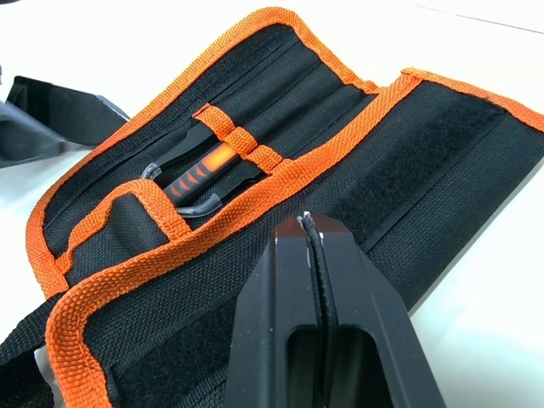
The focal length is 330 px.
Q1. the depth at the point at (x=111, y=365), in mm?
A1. 90 mm

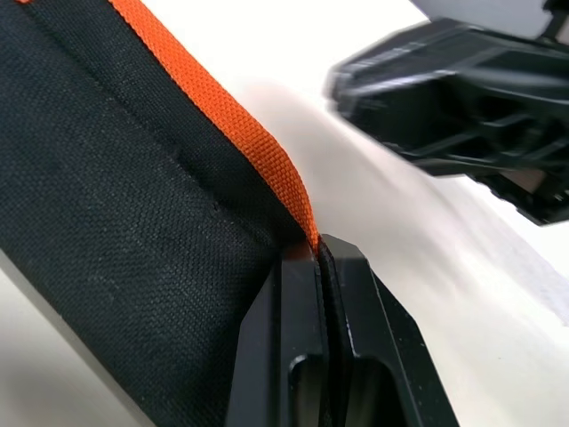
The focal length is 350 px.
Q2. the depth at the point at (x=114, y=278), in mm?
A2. 74 mm

